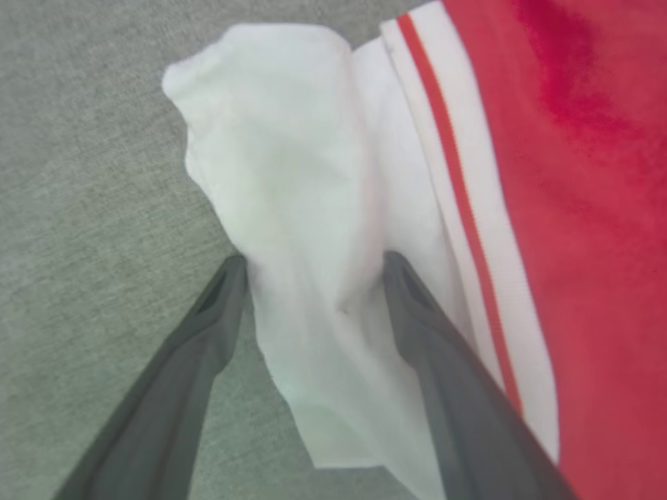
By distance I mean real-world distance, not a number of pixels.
Operator: Now find how far pixel (315,347) is from pixel (505,434).
Robot: 5.5 cm
Operator: How far off is pixel (516,156) from whoever took this picture?
Robot: 9.7 cm
Operator: is pixel (505,434) nearer to camera compared to pixel (130,308)
Yes or no?
Robot: yes
Operator: What distance separates pixel (231,391) from pixel (130,308)?
Robot: 3.9 cm
Operator: What's the distance to pixel (648,243) from the camera position?
Robot: 10.0 cm
